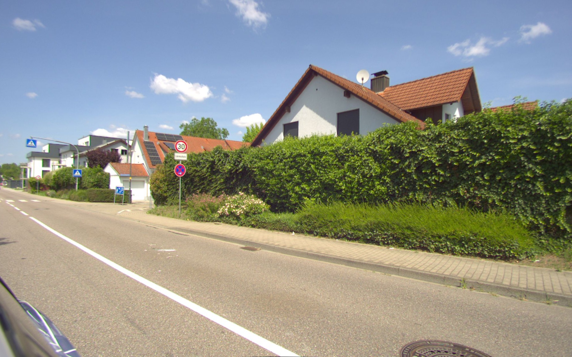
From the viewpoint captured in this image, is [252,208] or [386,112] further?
[386,112]

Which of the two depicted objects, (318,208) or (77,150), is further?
(77,150)

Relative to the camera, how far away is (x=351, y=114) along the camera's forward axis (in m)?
15.3

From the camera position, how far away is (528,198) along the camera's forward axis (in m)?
6.33

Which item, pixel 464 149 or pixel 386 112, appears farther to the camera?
pixel 386 112

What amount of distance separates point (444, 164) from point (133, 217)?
542 inches

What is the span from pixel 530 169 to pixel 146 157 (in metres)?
34.4

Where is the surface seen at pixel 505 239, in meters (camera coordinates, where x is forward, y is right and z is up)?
(5.72, 4.31, -1.17)

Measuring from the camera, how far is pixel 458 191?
729 centimetres

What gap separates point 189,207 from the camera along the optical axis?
52.8 ft

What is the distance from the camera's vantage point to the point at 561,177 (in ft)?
19.5

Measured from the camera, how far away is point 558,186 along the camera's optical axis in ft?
19.8

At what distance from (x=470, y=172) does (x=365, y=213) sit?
8.91 feet

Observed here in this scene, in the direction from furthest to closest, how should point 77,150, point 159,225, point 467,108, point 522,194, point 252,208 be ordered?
point 77,150, point 467,108, point 159,225, point 252,208, point 522,194

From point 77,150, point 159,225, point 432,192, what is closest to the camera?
point 432,192

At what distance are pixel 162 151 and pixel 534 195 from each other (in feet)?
118

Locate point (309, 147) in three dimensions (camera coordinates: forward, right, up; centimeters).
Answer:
(985, 94, 96)

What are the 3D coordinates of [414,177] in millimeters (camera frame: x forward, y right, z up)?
(7925, 3549, -5)

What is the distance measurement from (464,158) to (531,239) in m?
2.13

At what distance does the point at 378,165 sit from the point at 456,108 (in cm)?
1079

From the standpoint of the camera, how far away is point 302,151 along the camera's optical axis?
9887 millimetres

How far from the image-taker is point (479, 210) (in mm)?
7033

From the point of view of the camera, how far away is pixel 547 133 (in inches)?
239
